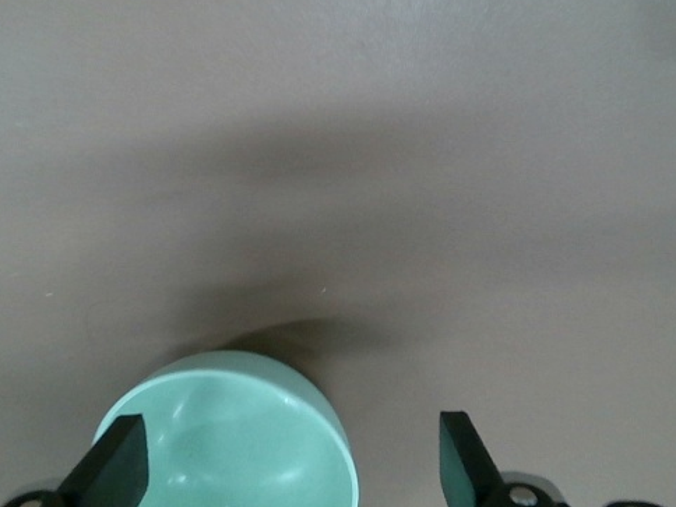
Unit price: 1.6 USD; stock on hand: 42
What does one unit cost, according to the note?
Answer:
1.6 USD
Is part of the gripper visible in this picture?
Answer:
Yes, along the bottom
Give me the depth of the green bowl located at (233, 467). (Unit: inches) Roughly is fine. Write numbers in words.
Answer:
thirteen inches
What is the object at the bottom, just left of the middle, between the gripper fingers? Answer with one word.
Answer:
Bowl
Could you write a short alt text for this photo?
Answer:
A shiny mint-green bowl sits on a plain grey surface near two black gripper fingers.
